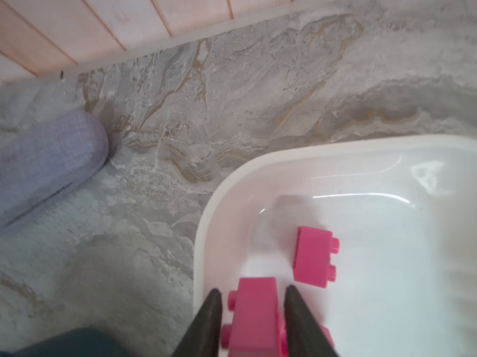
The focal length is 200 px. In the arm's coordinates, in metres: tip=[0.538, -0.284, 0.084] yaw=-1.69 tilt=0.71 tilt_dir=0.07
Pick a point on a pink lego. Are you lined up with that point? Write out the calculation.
Pink lego: pixel (313, 270)
Where the gripper would land if lowered vertically: (250, 299)
Error right in the image: about 0.033 m
Error up in the image: about 0.008 m
Image right, in the arm's axes = (cos(yaw), sin(yaw)) = (cos(-1.69), sin(-1.69)) = (-0.119, -0.993)
Image up, in the arm's axes = (-sin(yaw), cos(yaw)) = (0.993, -0.119)
Move = error right * image right + error up * image up = 0.033 * (-0.119, -0.993) + 0.008 * (0.993, -0.119) = (0.004, -0.034) m
Goal = tip + move = (0.538, -0.284) + (0.004, -0.034) = (0.542, -0.318) m
Distance to move = sqrt(0.004^2 + (-0.034)^2) = 0.034 m
Lined up (within 0.02 m)? 0.034 >= 0.02, so no
